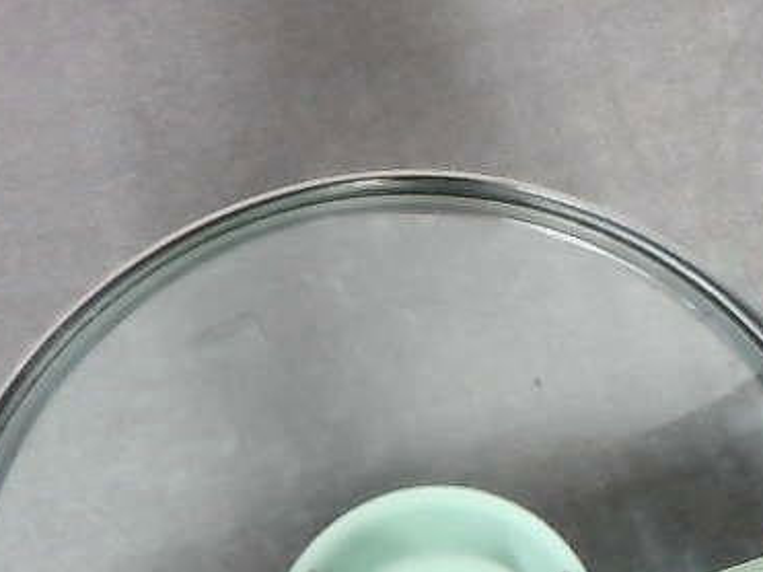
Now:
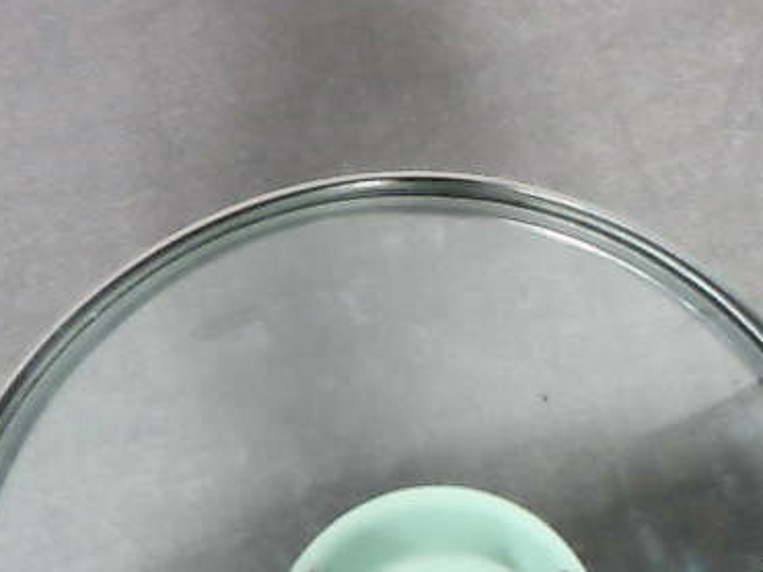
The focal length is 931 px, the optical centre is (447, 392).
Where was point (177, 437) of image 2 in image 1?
[163, 425]
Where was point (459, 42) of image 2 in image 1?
[447, 18]
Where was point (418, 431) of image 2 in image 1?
[408, 417]
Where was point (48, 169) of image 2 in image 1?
[27, 152]
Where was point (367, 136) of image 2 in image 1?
[353, 116]
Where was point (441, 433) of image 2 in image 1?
[431, 419]
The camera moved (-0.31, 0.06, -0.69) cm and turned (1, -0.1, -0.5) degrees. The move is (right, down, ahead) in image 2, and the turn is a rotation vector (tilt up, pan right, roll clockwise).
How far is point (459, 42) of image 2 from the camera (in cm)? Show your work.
Same point in image 1: (447, 18)
Lens distortion: small
Corrected for the turn = (447, 18) rotated by (-1, 0.1, 0.5) degrees = (452, 37)
Parallax in x = 452 − 459 = -7 px, too small to triangulate
Estimated depth ≈ 40.3 cm
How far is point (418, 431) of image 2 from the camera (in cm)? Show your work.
Same point in image 1: (408, 417)
Lens distortion: small
Corrected for the turn = (408, 417) rotated by (-1, 0.1, 0.5) degrees = (409, 433)
Parallax in x = 409 − 418 = -9 px, too small to triangulate
Estimated depth ≈ 35.7 cm
